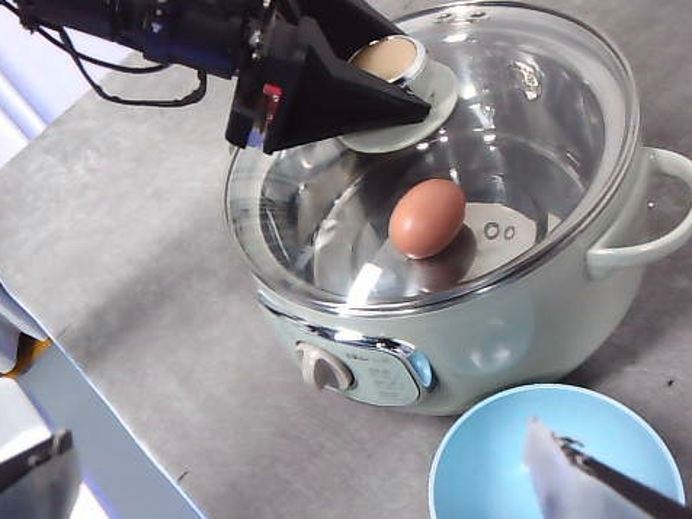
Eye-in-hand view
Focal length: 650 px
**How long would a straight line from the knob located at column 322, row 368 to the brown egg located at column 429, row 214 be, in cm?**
Approximately 12.4 centimeters.

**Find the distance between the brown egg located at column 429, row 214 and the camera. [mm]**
Approximately 415 millimeters.

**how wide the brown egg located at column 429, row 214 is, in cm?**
Approximately 4.6 centimeters.

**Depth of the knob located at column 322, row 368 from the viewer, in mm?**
Approximately 375 millimeters.

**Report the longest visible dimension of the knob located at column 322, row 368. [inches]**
Approximately 1.4 inches.

